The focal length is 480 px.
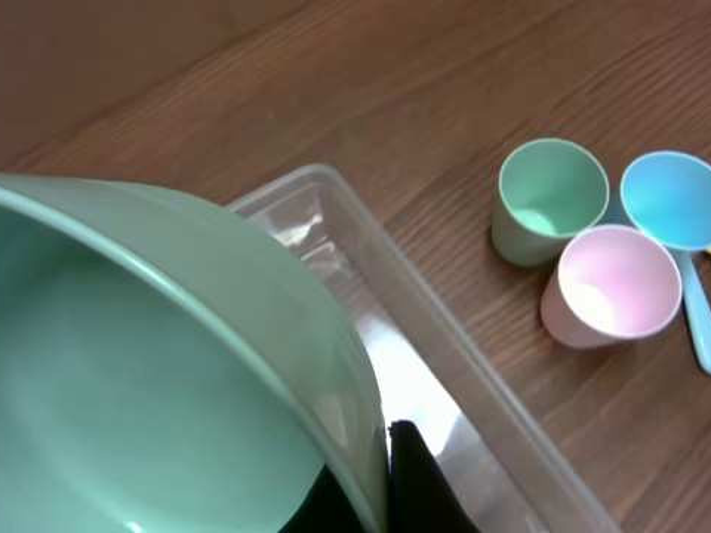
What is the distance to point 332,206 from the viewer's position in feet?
1.143

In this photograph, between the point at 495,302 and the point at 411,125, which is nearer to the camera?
the point at 495,302

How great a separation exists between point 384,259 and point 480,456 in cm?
16.0

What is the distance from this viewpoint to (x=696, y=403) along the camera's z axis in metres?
0.340

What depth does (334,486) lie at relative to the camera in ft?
0.218

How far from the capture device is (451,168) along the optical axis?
1.418 ft

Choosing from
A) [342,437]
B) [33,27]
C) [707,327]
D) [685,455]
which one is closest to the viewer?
[342,437]

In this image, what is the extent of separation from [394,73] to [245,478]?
0.435m

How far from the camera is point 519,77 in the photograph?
0.464m

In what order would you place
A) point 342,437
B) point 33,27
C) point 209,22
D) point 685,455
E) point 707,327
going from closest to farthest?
point 342,437, point 685,455, point 707,327, point 33,27, point 209,22

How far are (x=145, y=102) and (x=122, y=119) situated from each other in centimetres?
2.8

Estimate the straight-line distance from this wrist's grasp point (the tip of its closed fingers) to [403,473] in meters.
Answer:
0.026

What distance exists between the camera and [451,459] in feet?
1.120

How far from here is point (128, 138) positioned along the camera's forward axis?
1.551ft

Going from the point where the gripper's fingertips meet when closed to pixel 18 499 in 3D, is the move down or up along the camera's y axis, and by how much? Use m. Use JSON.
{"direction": "down", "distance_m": 0.023}

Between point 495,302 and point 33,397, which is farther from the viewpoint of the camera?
point 495,302

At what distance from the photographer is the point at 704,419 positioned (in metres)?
0.335

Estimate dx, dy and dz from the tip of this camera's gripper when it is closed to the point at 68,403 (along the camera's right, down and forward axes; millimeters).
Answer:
(-78, 1, 32)

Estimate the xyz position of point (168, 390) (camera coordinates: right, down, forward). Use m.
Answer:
(-0.049, 0.032, 0.128)

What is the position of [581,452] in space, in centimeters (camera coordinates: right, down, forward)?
(16.3, 13.4, 33.5)

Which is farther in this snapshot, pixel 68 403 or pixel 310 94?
pixel 310 94

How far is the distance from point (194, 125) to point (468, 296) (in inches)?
12.05

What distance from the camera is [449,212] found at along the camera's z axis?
416 mm

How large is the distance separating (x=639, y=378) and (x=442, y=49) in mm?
357

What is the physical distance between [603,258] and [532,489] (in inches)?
6.62

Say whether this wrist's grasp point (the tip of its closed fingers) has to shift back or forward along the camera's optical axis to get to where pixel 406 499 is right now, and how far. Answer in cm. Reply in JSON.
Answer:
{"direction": "back", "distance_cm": 3.2}

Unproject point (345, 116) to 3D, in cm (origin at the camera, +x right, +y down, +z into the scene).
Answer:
(-0.8, -14.4, 46.2)
